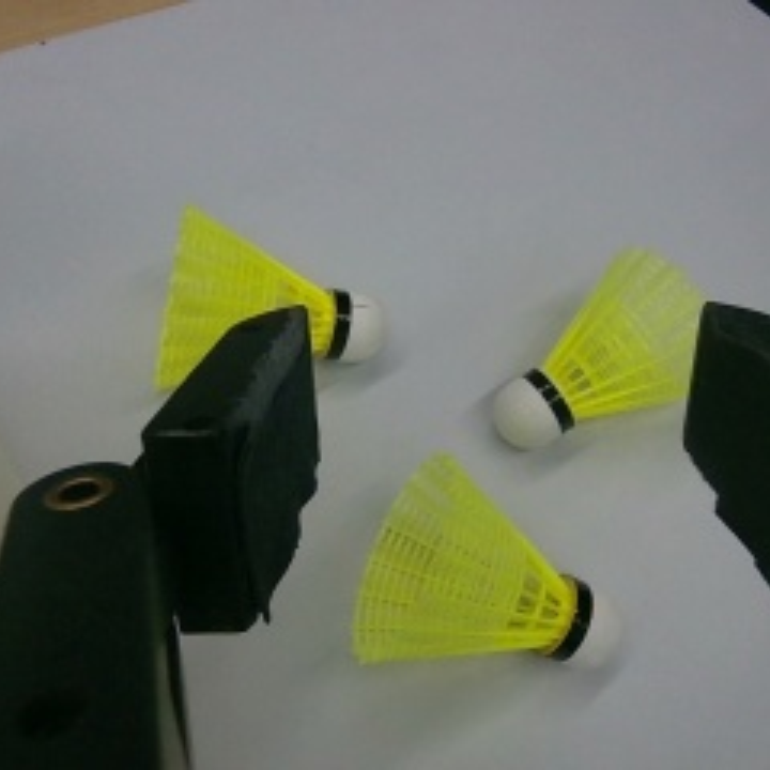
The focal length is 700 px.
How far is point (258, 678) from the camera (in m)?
0.213
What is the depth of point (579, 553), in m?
0.252
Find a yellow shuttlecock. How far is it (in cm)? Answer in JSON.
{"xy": [614, 370], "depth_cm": 25.1}
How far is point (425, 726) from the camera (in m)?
0.215
